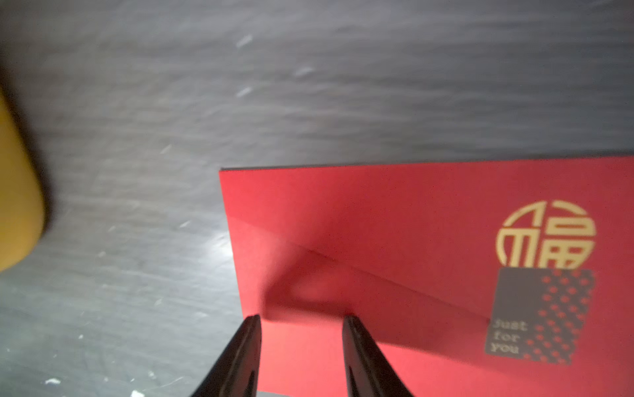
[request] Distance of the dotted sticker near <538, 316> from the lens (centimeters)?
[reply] 7.4 cm
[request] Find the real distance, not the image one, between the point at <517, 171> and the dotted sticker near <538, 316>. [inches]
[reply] 1.9 in
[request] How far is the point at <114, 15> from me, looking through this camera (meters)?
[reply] 0.076 m
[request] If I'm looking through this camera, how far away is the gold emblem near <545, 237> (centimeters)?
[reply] 6.7 cm
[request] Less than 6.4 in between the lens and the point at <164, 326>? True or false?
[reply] true
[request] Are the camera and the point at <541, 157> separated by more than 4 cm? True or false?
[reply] true
